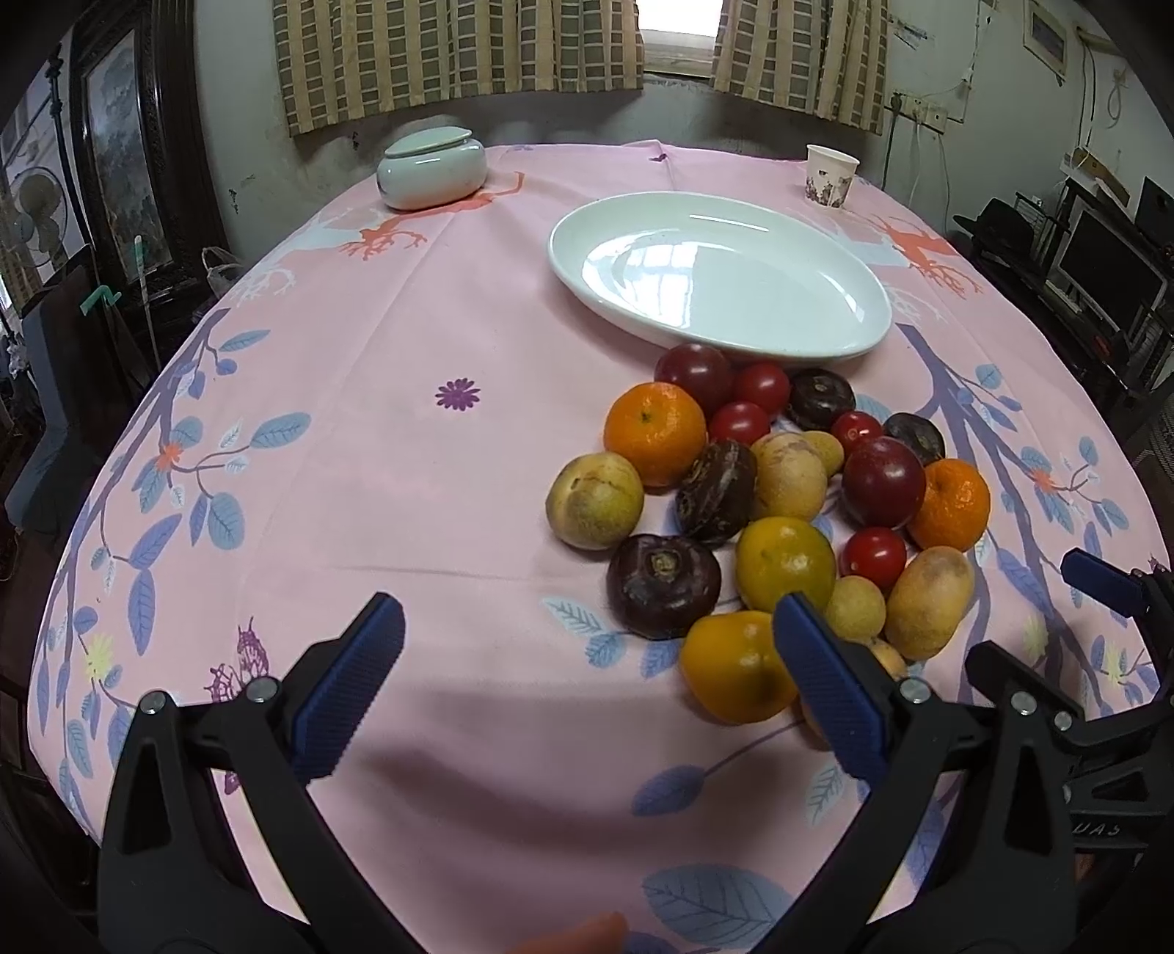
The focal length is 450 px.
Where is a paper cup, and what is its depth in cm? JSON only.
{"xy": [829, 170], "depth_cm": 41.4}
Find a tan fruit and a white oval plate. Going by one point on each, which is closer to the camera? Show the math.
Tan fruit: pixel (596, 494), depth ≈ 15.9 cm
White oval plate: pixel (674, 266), depth ≈ 32.1 cm
Comparison: 15.9 < 32.1
Closer: tan fruit
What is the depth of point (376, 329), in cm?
27.8
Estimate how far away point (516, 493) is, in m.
0.198
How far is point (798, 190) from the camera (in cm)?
49.4
